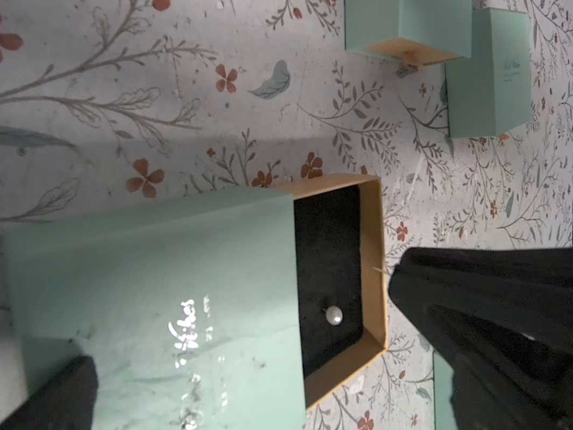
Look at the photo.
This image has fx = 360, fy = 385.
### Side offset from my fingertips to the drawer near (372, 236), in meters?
right by 0.050 meters

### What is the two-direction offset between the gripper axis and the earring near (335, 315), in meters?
right by 0.031 meters and down by 0.049 meters

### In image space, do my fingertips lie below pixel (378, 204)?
yes

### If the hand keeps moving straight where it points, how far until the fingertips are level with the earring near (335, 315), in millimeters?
62 millimeters

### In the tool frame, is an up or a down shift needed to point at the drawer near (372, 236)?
down

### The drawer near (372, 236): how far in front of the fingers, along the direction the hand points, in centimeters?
8.2 centimeters

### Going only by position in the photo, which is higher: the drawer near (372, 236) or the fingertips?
the drawer near (372, 236)

